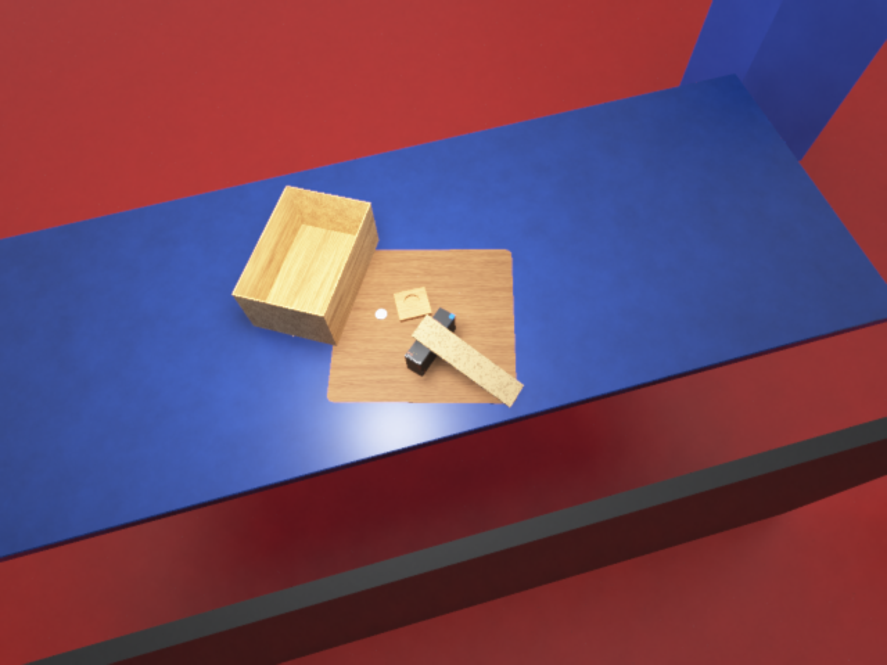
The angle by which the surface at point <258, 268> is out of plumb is 0°.
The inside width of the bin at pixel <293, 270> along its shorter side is 17.3 centimeters.
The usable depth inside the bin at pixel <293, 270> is 12.1 centimeters.
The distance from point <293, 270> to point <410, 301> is 25.9 centimeters.
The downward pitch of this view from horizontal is 63°.
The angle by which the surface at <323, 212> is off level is 90°.
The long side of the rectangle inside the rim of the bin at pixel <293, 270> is 25.4 centimeters.
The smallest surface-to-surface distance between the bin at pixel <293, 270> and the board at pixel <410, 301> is 7.3 centimeters.
